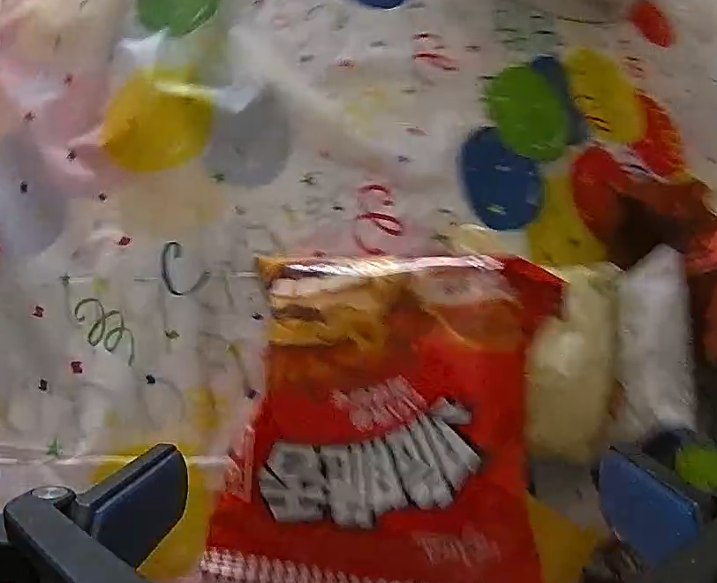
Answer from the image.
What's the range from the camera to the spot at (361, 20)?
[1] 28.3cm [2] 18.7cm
1
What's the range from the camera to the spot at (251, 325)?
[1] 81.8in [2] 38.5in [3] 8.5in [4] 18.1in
3
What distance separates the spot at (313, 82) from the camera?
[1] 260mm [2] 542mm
1
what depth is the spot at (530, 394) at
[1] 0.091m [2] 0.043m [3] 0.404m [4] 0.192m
4
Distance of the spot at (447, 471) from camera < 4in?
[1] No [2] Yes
1
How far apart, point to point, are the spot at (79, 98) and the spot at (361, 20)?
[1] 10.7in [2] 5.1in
2
